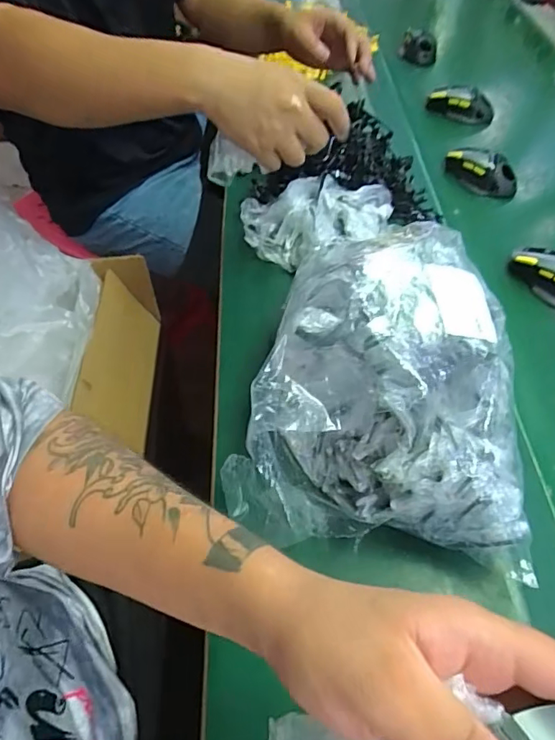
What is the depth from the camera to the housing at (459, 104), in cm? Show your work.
Opposite edges: (427, 96), (494, 113)
Real size across the line of sight: about 11.1 cm
Size in pixels = sqrt((494 - 427)^2 + (113 - 96)^2) = 69 px
Focal length: about 500 px
Distance = focal length * real size / size in pixels = 500 * 11.1 / 69 = 80.4 cm
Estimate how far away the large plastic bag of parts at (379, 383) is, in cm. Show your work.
Opposite edges: (433, 223), (433, 545)
Real size across the line of sight: about 27.8 cm
Size in pixels = 545 - 223 = 322 px
Distance = focal length * real size / size in pixels = 500 * 27.8 / 322 = 43.2 cm
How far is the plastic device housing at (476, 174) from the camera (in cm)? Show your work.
Opposite edges: (444, 161), (517, 182)
Real size across the line of sight: about 10.7 cm
Size in pixels = sqrt((517 - 444)^2 + (182 - 161)^2) = 76 px
Distance = focal length * real size / size in pixels = 500 * 10.7 / 76 = 70.4 cm
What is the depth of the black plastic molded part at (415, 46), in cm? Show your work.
Opposite edges: (418, 29), (418, 67)
Real size across the line of sight: about 7.0 cm
Size in pixels = 67 - 29 = 38 px
Distance = focal length * real size / size in pixels = 500 * 7.0 / 38 = 92.1 cm
